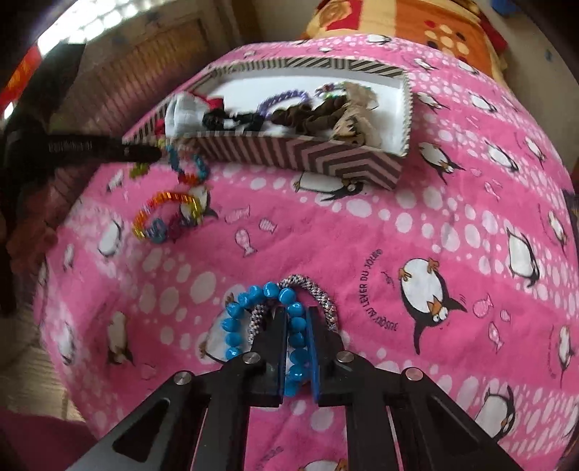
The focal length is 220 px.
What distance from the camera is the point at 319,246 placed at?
0.14 metres

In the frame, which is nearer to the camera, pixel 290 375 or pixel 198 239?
pixel 290 375

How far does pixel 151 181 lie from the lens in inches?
8.38

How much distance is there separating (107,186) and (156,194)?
0.15 metres

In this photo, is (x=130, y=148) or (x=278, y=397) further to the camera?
(x=130, y=148)

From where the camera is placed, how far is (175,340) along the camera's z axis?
0.13 meters

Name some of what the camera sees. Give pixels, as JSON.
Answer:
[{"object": "blue bracelet", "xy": [296, 326]}, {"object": "rainbow bracelet", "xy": [163, 214]}]

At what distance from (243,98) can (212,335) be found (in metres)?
0.30

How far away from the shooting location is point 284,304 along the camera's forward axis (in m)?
0.13

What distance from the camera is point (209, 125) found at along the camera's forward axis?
0.607ft

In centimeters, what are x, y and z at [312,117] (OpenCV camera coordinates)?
(1.9, -13.0, 17.8)

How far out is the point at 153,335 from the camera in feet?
0.45

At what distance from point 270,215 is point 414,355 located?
0.14 meters

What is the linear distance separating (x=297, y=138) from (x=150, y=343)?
18.4cm

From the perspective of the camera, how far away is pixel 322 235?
0.15m

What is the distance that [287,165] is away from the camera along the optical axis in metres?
0.17

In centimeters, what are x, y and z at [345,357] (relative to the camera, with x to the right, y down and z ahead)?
(2.1, 3.8, 7.7)

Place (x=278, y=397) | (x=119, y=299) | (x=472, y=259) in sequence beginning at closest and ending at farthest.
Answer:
(x=278, y=397), (x=472, y=259), (x=119, y=299)
